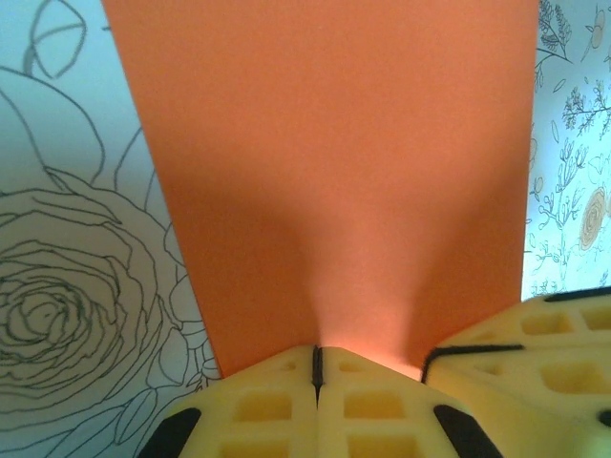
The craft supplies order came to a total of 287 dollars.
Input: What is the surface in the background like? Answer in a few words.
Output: White with line-drawn flowers
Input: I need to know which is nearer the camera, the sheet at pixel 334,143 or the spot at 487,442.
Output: spot at 487,442
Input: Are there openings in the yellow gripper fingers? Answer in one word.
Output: Yes
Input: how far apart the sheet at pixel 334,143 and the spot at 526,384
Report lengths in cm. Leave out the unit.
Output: 6.2
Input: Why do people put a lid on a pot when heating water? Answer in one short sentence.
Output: A lid keeps the heat in so the water boils faster.
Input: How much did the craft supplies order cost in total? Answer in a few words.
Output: 287 dollars
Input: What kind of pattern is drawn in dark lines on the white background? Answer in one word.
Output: Floral
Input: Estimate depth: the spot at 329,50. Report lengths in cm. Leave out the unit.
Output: 7.5
